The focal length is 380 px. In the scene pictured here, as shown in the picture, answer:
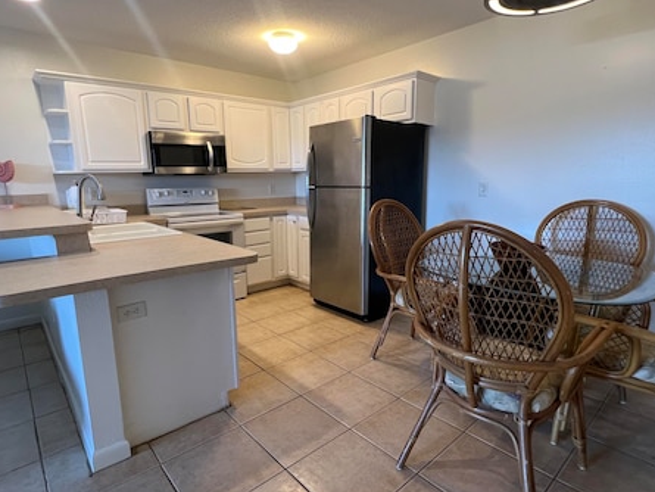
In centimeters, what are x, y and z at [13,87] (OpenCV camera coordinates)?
(-245, -123, 293)

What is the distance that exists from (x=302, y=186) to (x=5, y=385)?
3396 mm

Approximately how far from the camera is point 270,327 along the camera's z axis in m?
3.08

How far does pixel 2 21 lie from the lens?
2.76 meters

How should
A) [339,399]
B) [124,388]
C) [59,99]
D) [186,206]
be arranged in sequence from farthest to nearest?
[186,206] → [59,99] → [339,399] → [124,388]

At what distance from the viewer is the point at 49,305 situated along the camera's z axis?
2393 mm

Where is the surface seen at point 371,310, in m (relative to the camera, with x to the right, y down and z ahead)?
(0.37, 0.54, 3.19)

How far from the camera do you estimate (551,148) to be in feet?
8.80

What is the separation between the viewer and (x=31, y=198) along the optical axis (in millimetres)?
3080

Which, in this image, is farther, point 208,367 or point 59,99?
point 59,99

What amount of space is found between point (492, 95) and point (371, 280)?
173 centimetres

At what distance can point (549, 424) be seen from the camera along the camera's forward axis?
190cm

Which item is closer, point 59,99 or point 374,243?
point 374,243

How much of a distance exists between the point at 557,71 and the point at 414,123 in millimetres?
1031

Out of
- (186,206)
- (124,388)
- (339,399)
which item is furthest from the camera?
(186,206)

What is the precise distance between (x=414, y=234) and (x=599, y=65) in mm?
1568

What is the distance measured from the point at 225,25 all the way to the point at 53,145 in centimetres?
173

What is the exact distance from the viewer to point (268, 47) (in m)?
3.44

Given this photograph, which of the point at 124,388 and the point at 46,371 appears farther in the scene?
the point at 46,371

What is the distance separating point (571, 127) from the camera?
2.58m

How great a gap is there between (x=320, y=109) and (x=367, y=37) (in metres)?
0.84

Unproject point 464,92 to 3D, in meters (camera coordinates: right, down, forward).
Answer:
(1.12, -1.26, 3.11)

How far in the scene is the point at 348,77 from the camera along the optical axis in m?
4.06
